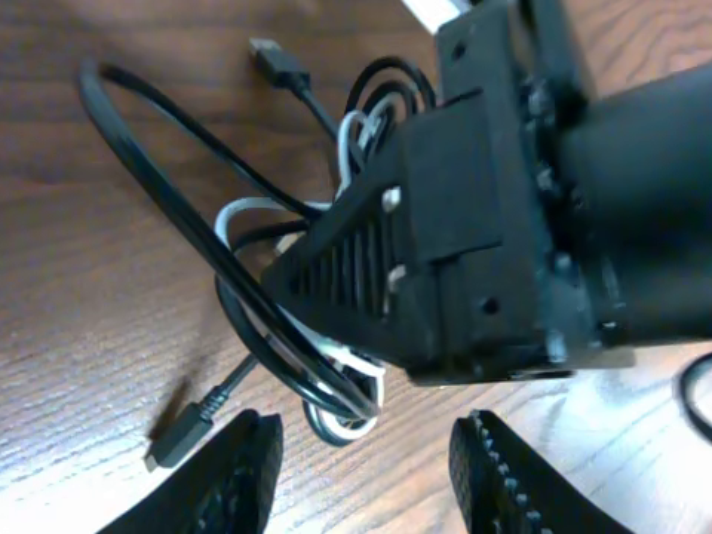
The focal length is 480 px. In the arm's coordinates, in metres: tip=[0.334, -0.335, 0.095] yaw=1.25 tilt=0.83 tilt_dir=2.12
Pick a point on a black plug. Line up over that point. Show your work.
Black plug: pixel (181, 436)
Where the gripper would land: (206, 389)
Gap right in the image ≈ -0.009 m
Gap up in the image ≈ -0.015 m
Image right, in the arm's axes = (cos(yaw), sin(yaw)) = (cos(1.25), sin(1.25)) = (0.315, 0.949)
Image up, in the arm's axes = (-sin(yaw), cos(yaw)) = (-0.949, 0.315)
Move = gap right × image right + gap up × image up = -0.009 × (0.315, 0.949) + (-0.015) × (-0.949, 0.315) = (0.011, -0.013) m
Target = tip + move = (0.334, -0.335) + (0.011, -0.013) = (0.345, -0.348) m
Distance to move = √(0.011² + (-0.013)²) = 0.017 m
Lined up before the move (within 0.02 m)? 0.017 < 0.02, so yes
